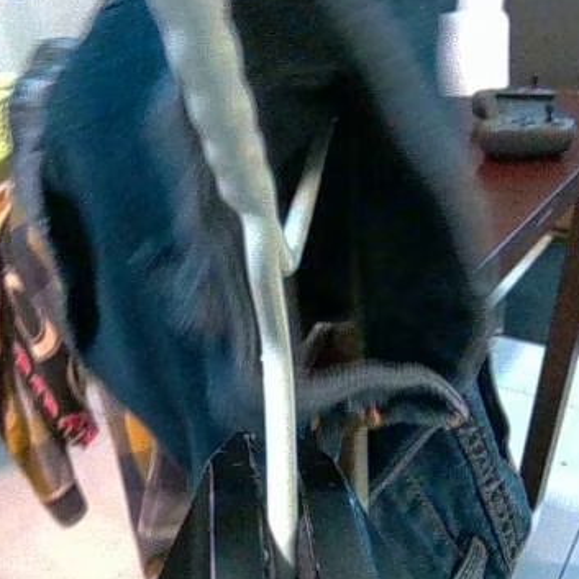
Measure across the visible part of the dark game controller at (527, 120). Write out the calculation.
True span: about 10.5 cm
Edges: (475, 124), (572, 117)
Span in pixels = sqrt((572 - 475)^2 + (124 - 117)^2) = 97 px
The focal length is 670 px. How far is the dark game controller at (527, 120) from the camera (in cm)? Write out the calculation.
Distance = focal length * true span / span in pixels = 670 * 10.5 / 97 = 72.5 cm
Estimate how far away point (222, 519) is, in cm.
7.8
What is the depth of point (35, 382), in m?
0.75
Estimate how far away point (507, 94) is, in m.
0.82
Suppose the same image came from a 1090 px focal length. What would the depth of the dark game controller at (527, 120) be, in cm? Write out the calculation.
Distance = focal length * true span / span in pixels = 1090 * 10.5 / 97 = 118.0 cm
